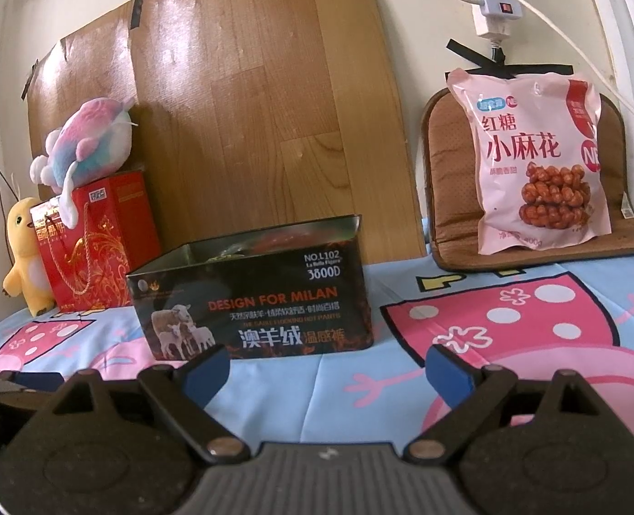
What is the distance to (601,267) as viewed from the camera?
0.263m

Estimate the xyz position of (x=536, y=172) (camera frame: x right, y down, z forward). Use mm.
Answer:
(248, -99, 322)

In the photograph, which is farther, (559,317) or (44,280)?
(44,280)

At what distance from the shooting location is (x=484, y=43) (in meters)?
0.375

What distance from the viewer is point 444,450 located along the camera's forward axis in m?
0.053

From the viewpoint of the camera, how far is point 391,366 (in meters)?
0.214

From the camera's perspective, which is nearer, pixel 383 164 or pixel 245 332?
pixel 245 332

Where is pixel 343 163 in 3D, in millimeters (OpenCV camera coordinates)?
(36, -129, 456)

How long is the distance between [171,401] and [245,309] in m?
0.173

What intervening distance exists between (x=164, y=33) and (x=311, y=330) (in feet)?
1.689

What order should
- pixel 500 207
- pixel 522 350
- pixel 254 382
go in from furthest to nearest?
1. pixel 500 207
2. pixel 254 382
3. pixel 522 350

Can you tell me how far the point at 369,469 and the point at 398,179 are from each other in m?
0.443

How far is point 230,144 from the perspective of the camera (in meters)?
0.466

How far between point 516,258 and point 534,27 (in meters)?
0.373

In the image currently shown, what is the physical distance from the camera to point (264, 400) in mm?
202

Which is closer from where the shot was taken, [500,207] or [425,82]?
[500,207]

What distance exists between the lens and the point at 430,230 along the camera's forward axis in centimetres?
46.3

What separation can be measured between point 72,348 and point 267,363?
0.265 meters

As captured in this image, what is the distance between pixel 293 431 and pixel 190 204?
16.70 inches

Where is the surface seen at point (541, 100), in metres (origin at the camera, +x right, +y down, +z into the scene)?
(0.269, -0.192, 0.313)

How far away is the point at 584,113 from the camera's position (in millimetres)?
312

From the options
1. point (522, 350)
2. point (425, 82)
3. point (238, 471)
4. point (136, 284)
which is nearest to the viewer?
point (238, 471)

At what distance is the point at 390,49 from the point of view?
1.315 ft
